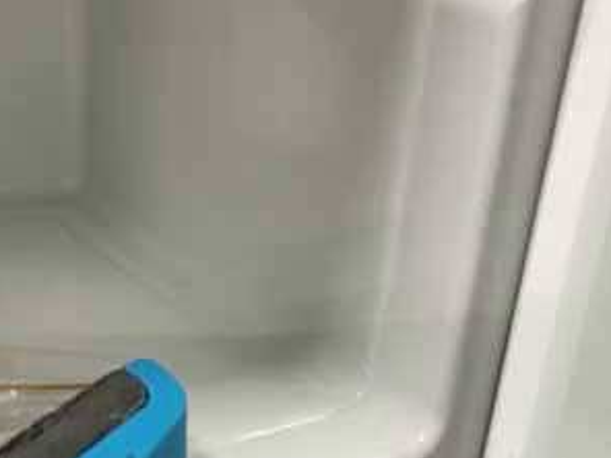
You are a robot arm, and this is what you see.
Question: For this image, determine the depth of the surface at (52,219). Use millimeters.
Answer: around 429mm

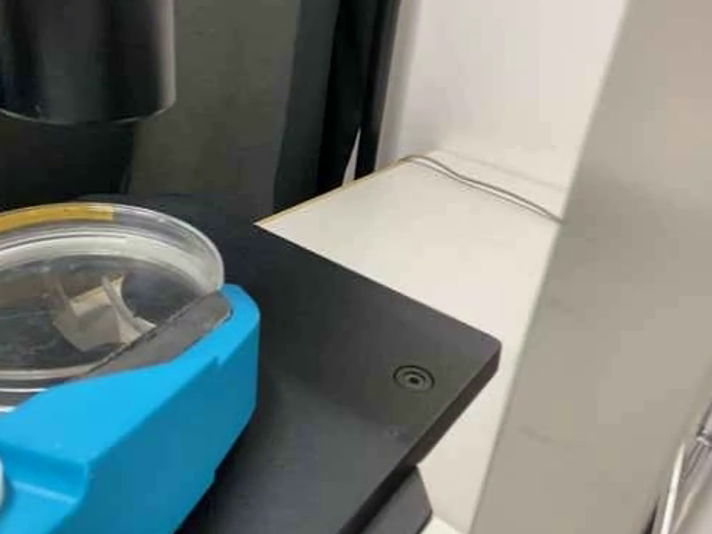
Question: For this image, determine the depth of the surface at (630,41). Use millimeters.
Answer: around 73mm

